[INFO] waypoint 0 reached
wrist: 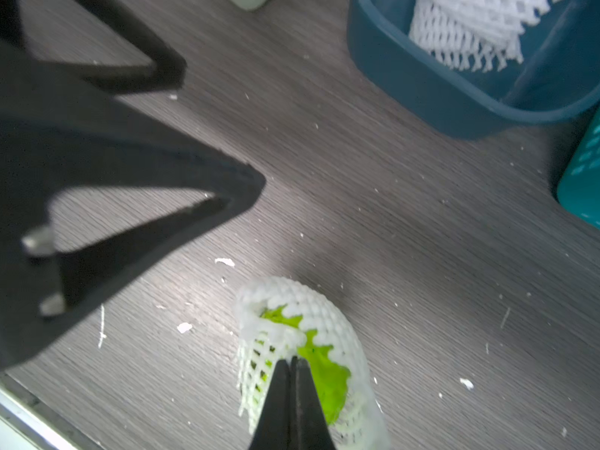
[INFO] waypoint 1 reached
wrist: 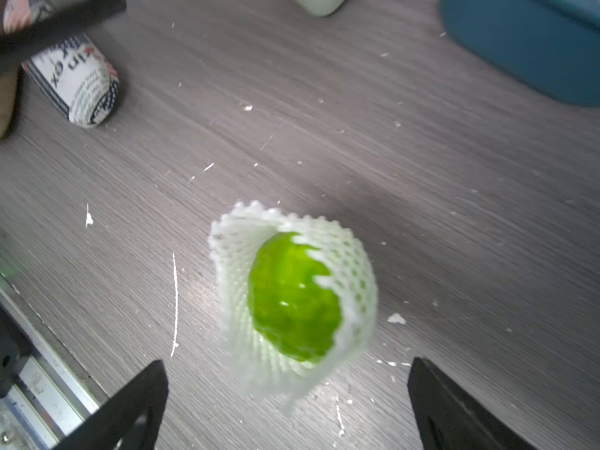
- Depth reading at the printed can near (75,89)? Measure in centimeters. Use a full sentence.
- The printed can near (75,89) has a depth from the camera of 20.1 cm.
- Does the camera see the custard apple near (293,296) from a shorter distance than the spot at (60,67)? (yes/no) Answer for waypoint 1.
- Yes
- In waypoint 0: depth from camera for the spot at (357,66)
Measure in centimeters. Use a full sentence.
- Looking through the camera, the spot at (357,66) is about 20.0 cm away.
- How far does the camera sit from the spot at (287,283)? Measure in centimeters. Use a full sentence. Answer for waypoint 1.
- Relative to the camera, the spot at (287,283) sits at a depth of 11.5 cm.
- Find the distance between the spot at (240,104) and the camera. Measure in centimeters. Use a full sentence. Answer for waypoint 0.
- The range from the camera to the spot at (240,104) is 20.5 cm.
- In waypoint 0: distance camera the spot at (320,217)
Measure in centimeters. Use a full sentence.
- The estimated depth of the spot at (320,217) from the camera is 20.2 cm.
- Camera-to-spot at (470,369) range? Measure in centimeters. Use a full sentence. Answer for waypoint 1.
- The camera is separated from the spot at (470,369) by 16.2 cm.
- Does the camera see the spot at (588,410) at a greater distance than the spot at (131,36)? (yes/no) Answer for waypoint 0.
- Yes
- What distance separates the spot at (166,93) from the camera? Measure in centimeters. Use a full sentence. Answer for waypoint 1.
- The spot at (166,93) sits 23.0 cm from the camera.
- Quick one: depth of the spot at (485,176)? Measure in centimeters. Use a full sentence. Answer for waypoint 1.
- The camera is separated from the spot at (485,176) by 17.2 cm.
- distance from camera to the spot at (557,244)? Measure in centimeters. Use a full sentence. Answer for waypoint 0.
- The depth of the spot at (557,244) is 19.7 cm.
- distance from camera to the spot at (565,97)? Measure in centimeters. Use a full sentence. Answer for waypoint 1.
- Relative to the camera, the spot at (565,97) sits at a depth of 15.9 cm.
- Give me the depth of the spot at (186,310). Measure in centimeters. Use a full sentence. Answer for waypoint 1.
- Measured from the camera, the spot at (186,310) is 20.4 cm away.
